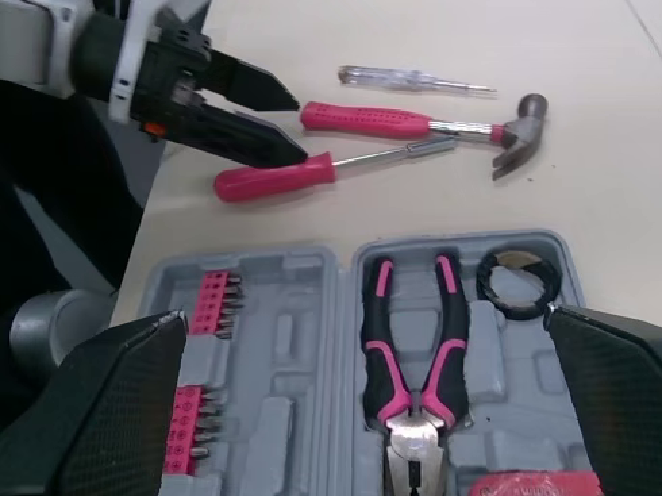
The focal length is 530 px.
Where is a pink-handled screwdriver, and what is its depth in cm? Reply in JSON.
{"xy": [242, 184], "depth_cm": 38.0}
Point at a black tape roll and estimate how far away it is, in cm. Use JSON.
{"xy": [519, 260], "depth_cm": 30.1}
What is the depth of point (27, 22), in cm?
28.3
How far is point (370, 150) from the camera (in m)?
0.41
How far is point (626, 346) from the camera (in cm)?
7.5
